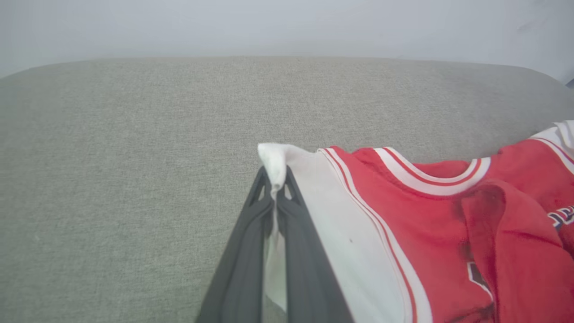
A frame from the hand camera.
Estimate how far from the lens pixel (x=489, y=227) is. roughly 17.4 centimetres
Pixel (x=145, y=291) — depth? roughly 15.3 centimetres
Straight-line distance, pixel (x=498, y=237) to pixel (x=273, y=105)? roughly 24.9 centimetres
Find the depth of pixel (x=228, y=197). roughly 19.7 centimetres
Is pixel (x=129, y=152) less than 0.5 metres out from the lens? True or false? true
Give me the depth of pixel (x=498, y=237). roughly 16.3 centimetres
